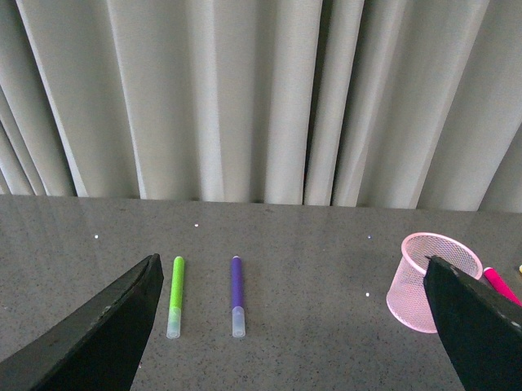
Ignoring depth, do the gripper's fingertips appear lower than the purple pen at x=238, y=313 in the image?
Nope.
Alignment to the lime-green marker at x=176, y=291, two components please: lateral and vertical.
Jog 12.3 centimetres left and 25.7 centimetres down.
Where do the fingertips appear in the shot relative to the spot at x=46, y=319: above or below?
The fingertips appear above the spot at x=46, y=319 in the shot.
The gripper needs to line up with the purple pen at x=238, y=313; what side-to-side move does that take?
From here, 3.7 centimetres left.
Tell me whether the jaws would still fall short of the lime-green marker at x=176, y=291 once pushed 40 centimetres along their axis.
Nope
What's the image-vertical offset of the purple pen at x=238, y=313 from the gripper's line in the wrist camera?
Go 26.2 centimetres down.
